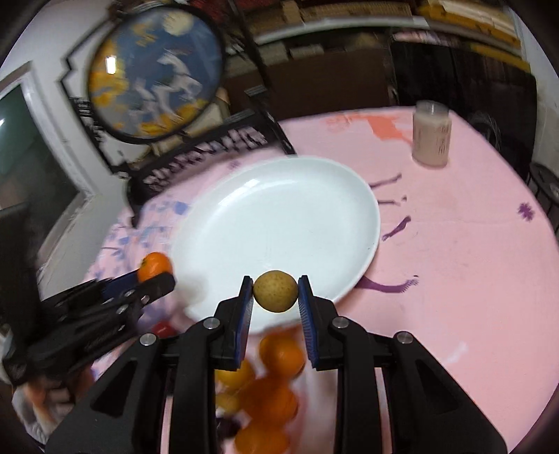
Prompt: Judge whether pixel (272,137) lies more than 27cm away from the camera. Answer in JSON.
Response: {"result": true}

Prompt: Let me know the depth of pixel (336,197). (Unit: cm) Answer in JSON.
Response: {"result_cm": 26.5}

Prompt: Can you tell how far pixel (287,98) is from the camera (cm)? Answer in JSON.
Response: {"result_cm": 95.0}

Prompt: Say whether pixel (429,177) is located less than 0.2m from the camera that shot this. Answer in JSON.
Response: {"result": false}

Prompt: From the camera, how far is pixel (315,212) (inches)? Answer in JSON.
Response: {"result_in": 10.5}

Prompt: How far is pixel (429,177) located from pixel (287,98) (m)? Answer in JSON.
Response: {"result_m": 0.928}

